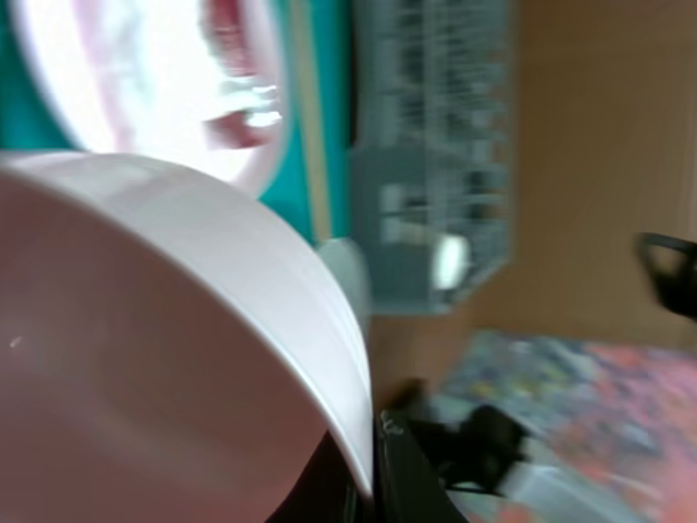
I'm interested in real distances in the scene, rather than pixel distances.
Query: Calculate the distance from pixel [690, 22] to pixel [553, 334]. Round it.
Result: 65 cm
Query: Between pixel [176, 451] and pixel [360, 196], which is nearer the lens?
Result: Pixel [176, 451]
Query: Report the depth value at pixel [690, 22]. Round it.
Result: 84 cm
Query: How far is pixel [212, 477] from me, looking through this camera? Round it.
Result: 14 cm
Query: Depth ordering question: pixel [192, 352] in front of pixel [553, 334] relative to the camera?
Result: Yes
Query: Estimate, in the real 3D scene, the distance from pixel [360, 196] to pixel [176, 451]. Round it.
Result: 36 cm
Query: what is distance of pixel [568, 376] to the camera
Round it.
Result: 102 cm
